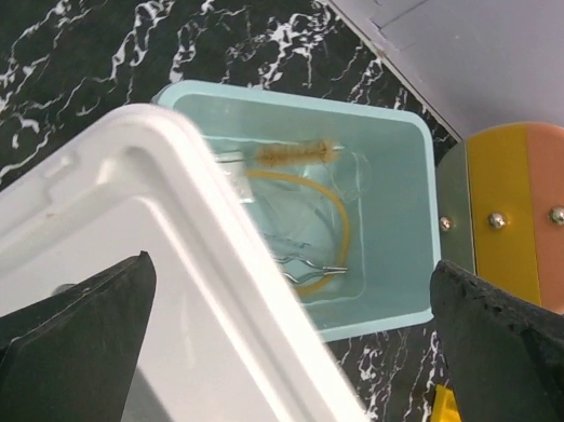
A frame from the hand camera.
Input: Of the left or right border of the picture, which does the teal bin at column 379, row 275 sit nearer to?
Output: right
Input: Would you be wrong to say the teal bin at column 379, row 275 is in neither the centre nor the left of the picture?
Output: no
